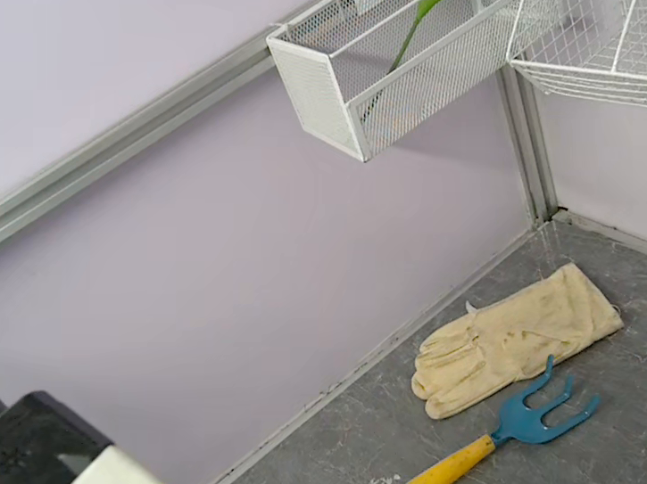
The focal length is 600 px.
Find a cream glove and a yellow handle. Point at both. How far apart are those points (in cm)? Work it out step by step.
Cream glove: at (493, 348), depth ≈ 72.2 cm
Yellow handle: at (468, 456), depth ≈ 62.4 cm
Difference across the image ≈ 11.2 cm
Depth difference = 72.2 - 62.4 = 9.8 cm
Total distance = √(difference across the image² + depth difference²) = √(11.2² + 9.8²) = 14.9 cm
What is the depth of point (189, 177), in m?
0.653
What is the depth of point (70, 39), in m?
0.562
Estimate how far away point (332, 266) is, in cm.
77.4
